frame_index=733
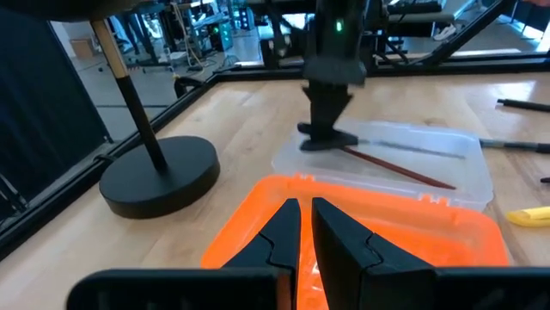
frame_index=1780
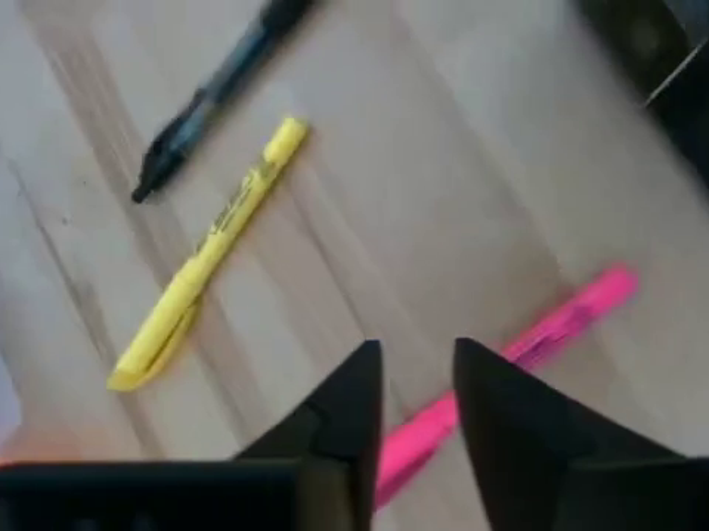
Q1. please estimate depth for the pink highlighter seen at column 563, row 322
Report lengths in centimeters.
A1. 14.9

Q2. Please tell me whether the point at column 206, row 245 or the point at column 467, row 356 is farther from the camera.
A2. point at column 206, row 245

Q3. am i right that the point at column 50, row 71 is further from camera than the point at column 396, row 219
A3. yes

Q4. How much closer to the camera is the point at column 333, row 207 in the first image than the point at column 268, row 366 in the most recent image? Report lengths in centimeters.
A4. 9.6

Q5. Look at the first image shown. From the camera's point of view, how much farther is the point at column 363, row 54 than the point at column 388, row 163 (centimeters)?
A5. 27.4

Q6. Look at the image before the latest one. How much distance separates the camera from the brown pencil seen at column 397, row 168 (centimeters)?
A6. 34.0

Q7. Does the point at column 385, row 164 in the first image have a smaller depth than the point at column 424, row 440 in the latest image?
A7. no

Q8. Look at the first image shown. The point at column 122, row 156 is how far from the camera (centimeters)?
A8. 41.0

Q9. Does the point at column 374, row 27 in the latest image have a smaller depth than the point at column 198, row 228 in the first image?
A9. yes

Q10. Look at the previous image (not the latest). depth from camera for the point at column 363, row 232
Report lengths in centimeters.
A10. 7.5

